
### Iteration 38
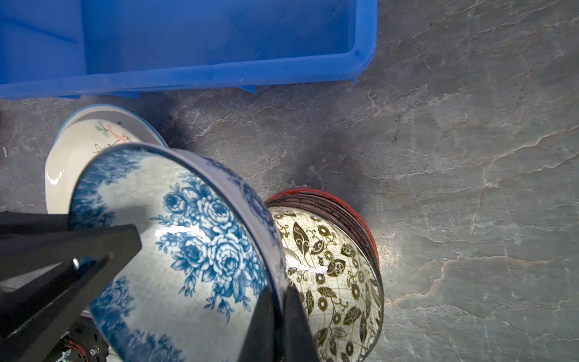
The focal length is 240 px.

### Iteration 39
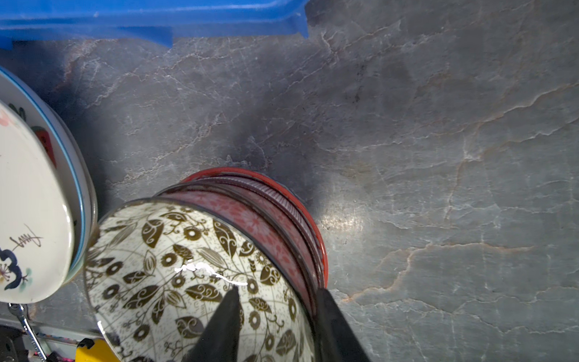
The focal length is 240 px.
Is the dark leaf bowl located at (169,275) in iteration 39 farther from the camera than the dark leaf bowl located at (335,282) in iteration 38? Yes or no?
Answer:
no

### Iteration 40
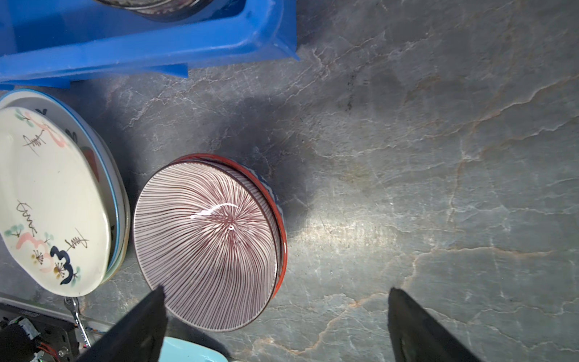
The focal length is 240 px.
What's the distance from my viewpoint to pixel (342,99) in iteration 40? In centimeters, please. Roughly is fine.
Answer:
18 cm

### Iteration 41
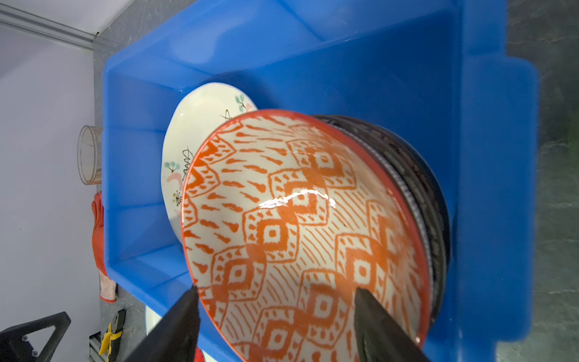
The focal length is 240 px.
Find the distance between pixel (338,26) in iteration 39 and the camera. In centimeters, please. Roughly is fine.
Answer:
16 cm
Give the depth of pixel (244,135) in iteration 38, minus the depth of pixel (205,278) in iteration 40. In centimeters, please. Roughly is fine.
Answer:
7 cm
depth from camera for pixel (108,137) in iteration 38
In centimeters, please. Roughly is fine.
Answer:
27 cm
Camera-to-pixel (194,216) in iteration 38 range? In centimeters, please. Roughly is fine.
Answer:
15 cm
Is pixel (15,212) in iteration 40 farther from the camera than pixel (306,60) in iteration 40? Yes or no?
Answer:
yes
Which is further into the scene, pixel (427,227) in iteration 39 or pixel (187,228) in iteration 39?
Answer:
pixel (427,227) in iteration 39
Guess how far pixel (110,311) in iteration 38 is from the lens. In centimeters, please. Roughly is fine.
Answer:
13 cm
